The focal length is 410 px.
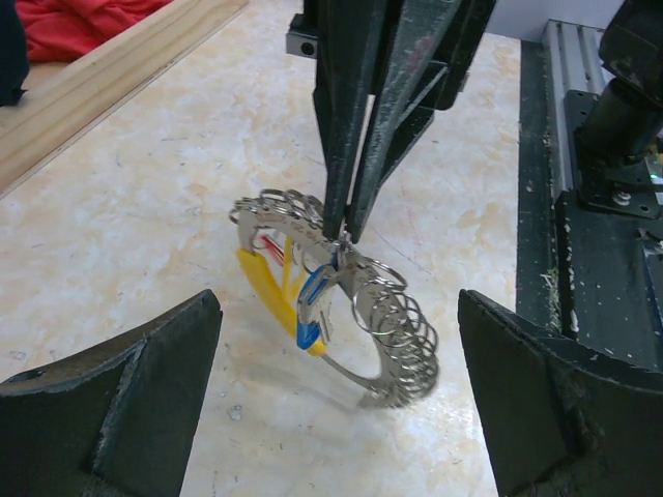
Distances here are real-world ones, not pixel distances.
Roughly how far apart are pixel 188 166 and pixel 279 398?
23.1 cm

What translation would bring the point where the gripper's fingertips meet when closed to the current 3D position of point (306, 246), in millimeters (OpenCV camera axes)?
(-13, -20, 10)

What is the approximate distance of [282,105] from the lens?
1.439 feet

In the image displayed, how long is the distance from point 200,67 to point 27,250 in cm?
28.5

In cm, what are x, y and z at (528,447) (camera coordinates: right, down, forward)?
(4.5, 4.6, 9.3)

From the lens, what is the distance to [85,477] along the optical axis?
7.3cm

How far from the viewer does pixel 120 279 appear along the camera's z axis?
293 mm

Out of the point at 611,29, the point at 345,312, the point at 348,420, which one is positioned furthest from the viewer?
the point at 611,29

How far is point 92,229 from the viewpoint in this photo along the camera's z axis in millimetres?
319

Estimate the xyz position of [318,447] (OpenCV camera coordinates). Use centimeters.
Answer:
(-1.1, 11.5, 23.3)

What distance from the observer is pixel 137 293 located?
28.7 centimetres

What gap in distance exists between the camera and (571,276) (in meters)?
0.318

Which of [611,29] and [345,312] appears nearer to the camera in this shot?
[345,312]

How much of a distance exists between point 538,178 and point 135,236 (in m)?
0.386

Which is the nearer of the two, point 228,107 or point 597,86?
point 228,107

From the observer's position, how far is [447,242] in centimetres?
33.4

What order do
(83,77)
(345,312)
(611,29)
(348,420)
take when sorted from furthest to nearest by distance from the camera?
(83,77) → (611,29) → (345,312) → (348,420)

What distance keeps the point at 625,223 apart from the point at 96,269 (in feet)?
1.432

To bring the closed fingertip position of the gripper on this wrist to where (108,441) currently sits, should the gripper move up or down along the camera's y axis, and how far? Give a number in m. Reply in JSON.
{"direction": "down", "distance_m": 0.018}

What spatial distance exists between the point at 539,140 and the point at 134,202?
426 mm

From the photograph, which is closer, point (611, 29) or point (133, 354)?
point (133, 354)

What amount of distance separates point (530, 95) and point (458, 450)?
1.486 ft

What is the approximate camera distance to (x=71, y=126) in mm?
373

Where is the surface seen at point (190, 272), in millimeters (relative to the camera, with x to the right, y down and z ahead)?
(-109, 18, 301)

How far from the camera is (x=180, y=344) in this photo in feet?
0.370

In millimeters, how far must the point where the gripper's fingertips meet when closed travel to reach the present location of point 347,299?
147

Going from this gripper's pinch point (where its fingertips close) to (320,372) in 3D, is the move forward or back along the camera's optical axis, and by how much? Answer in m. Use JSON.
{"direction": "forward", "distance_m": 0.111}
